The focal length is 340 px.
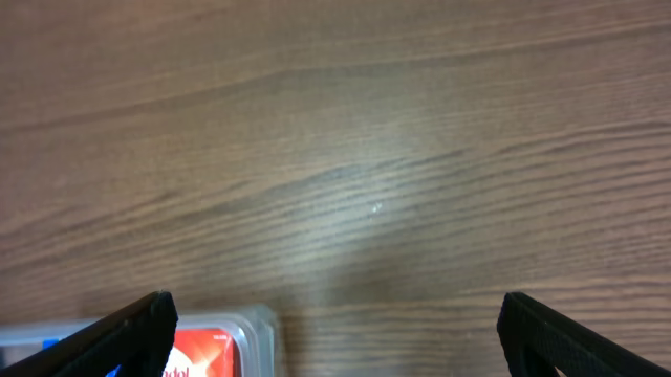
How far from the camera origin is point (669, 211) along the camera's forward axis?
0.907 feet

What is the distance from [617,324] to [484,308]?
0.10 meters

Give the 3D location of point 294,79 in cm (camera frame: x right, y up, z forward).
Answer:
(-3.7, 10.4, 32.6)

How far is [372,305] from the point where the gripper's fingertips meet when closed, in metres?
0.21

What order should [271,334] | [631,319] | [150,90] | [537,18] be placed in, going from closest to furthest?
[271,334] → [631,319] → [537,18] → [150,90]

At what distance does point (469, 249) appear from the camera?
288 millimetres

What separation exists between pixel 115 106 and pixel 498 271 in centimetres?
39.4

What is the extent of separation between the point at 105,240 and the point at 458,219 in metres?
0.33

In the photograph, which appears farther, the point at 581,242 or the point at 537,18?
the point at 537,18

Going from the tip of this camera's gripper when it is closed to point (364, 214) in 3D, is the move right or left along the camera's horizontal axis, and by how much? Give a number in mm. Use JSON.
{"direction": "right", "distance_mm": 28}

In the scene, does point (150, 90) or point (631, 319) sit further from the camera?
point (150, 90)

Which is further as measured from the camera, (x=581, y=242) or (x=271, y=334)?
(x=581, y=242)

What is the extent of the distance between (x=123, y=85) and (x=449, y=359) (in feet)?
1.32

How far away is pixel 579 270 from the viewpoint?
277 millimetres

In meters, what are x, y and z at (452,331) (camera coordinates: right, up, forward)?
(0.099, -0.120, 0.280)

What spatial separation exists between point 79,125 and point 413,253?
0.35m

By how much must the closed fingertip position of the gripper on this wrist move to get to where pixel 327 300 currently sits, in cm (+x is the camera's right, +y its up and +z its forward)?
(-0.4, -6.3, 19.9)

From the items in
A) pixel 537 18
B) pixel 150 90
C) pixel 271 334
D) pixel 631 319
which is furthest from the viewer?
pixel 150 90

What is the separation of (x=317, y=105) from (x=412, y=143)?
0.313 ft

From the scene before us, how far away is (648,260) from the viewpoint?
273 millimetres

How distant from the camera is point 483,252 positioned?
11.28 inches

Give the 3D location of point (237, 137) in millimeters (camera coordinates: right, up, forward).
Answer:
(-90, 47, 324)

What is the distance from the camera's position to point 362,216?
301 mm

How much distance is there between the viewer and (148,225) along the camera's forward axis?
320mm

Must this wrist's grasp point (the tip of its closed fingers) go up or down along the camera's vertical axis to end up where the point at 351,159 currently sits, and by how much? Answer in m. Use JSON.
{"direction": "up", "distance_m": 0.060}

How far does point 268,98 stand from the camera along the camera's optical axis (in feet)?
1.07

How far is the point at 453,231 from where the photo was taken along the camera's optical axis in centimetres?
29.2
